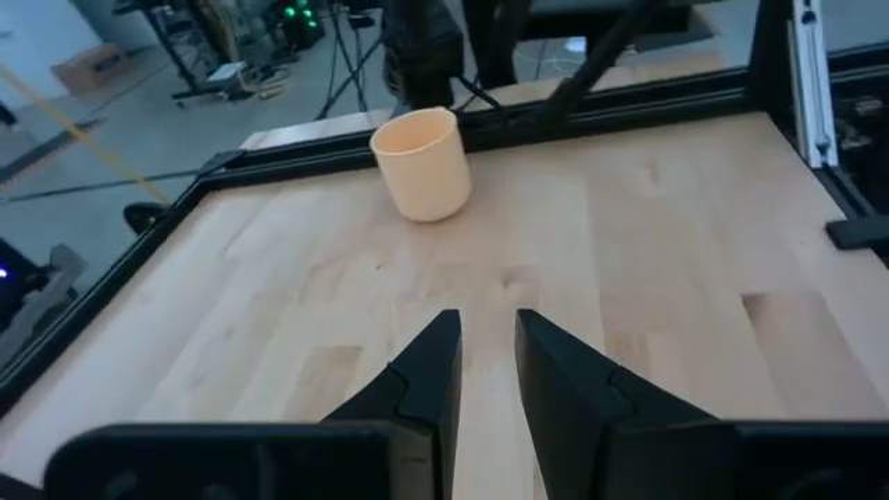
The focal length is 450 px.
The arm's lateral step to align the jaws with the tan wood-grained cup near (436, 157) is 2.2 cm left.
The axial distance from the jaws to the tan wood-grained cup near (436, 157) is 32.8 cm.
